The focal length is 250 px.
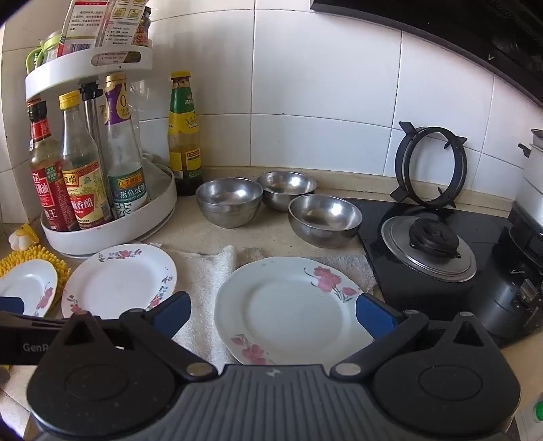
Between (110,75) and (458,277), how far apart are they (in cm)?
61.7

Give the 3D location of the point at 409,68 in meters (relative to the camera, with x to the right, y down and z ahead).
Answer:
(0.316, -0.384, 0.432)

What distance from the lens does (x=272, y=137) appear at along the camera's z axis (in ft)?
1.71

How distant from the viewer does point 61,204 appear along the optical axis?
0.905ft

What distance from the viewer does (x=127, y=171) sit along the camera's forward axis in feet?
1.03

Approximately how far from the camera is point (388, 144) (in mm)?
521

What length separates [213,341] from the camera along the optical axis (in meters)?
0.24

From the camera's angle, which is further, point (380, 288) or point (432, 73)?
point (432, 73)

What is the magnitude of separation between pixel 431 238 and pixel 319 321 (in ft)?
0.83

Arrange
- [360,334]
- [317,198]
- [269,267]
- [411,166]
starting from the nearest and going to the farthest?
[360,334]
[269,267]
[317,198]
[411,166]

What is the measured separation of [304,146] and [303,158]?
0.03m

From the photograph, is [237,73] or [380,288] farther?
[237,73]

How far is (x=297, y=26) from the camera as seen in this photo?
40.7 centimetres

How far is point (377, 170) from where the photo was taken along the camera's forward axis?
55.5cm

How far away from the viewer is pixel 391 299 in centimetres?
28.5

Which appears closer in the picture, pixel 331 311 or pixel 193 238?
pixel 331 311

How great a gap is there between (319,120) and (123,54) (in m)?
0.41

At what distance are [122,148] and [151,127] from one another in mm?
227

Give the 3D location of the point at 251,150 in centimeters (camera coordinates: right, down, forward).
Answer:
(-4.8, -18.3, 53.6)

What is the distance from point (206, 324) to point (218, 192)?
0.811 ft

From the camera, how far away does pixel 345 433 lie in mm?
35

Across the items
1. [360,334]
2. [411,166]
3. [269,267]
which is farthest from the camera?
[411,166]

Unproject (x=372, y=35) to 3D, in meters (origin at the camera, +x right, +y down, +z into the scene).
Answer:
(0.223, -0.444, 0.405)
